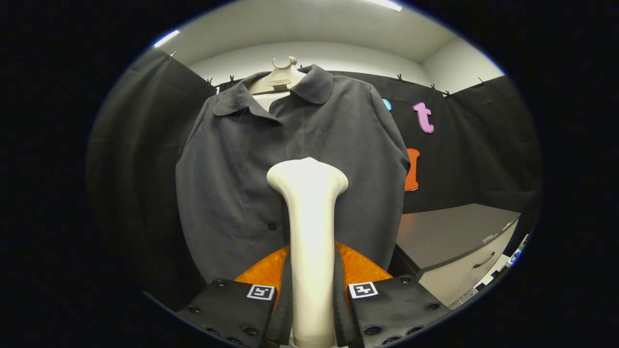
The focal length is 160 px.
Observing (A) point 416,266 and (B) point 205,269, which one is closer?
(A) point 416,266

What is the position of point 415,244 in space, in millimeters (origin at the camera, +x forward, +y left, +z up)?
(242, -202, -147)

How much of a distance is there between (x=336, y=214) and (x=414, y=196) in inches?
36.69

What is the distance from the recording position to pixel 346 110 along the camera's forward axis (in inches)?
10.34

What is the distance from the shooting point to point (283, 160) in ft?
0.825

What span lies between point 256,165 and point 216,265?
237 mm

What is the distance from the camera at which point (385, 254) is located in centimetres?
21.5

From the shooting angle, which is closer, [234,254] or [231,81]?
[234,254]

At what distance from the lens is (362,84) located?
279 millimetres

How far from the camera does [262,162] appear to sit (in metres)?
0.251

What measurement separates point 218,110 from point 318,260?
347 millimetres

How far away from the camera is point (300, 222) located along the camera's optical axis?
0.406 feet

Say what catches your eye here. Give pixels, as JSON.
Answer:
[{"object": "pale hanger", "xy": [281, 77]}]

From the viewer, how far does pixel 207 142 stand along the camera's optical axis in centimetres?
25.5

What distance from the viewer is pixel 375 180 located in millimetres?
237

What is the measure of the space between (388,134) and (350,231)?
0.200m

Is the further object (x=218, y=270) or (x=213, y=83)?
(x=213, y=83)

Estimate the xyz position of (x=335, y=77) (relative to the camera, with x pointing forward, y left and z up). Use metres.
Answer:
(0.280, -0.049, 0.263)
